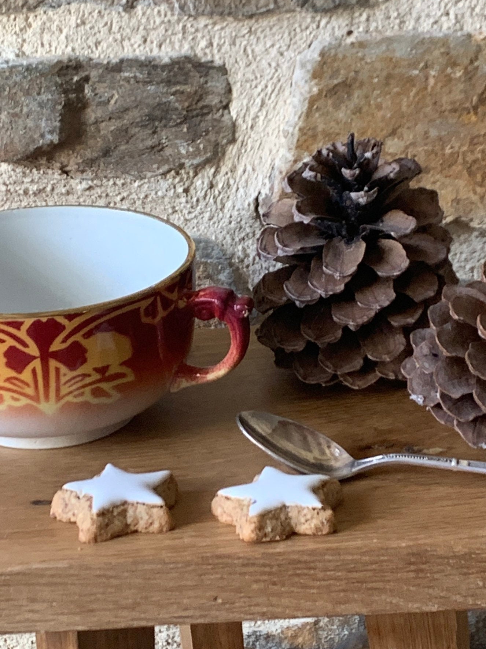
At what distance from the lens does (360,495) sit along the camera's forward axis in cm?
43

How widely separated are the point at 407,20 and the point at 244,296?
208 millimetres

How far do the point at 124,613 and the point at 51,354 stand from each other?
4.4 inches

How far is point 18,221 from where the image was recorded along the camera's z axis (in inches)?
21.2

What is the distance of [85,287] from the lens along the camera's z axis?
55 cm

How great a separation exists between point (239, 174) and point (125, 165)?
69 mm

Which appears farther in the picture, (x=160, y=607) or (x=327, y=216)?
(x=327, y=216)

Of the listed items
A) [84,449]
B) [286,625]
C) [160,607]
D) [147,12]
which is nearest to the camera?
[160,607]

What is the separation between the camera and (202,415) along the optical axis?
19.8 inches

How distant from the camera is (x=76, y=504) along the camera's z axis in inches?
15.9

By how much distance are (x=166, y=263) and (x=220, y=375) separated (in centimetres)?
7

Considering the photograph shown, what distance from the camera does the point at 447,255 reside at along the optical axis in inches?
19.7

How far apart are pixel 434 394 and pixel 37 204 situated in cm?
29

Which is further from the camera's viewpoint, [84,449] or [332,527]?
[84,449]

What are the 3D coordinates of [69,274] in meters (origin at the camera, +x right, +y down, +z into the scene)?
(-0.10, -0.03, 0.55)

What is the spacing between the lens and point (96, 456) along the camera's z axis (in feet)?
1.52

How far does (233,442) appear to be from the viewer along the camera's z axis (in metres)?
0.47

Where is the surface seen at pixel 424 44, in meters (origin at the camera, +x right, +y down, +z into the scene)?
(0.11, -0.16, 0.58)

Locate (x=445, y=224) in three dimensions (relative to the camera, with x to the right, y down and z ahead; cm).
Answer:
(12, -6, 62)

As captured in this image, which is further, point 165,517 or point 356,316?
point 356,316

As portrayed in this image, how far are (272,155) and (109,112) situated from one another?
0.33 feet

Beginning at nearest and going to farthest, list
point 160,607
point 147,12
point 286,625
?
point 160,607 < point 147,12 < point 286,625

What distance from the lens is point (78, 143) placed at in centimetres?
59
